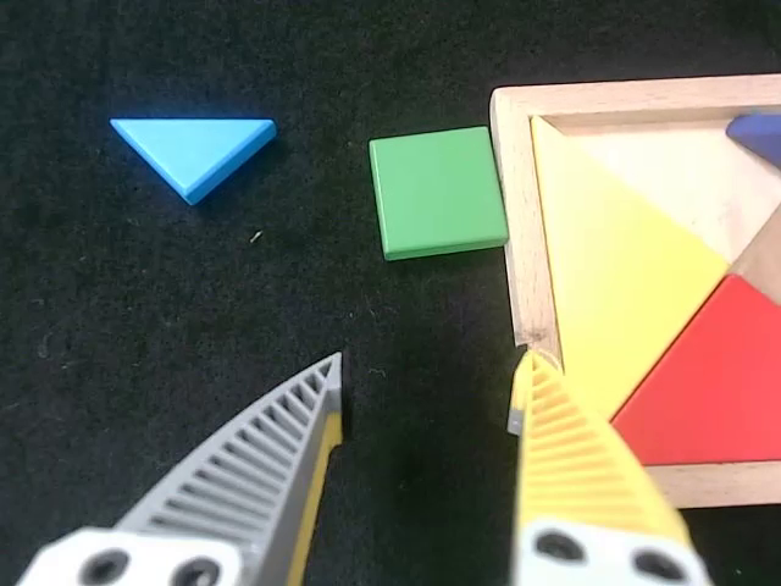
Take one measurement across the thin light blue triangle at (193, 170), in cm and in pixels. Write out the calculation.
Actual size ~ 2.5 cm
Edges: (193, 119), (193, 204)
Size in the image = 204 - 119 = 85 px
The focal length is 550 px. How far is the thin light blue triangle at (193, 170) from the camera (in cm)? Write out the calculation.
Distance from the camera = focal length * actual size / size in the image = 550 * 2.5 / 85 = 16.2 cm
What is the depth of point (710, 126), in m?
0.168
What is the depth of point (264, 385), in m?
0.151
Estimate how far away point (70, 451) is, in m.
0.147
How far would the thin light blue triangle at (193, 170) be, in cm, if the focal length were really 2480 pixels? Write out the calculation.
Distance from the camera = focal length * actual size / size in the image = 2480 * 2.5 / 85 = 72.9 cm
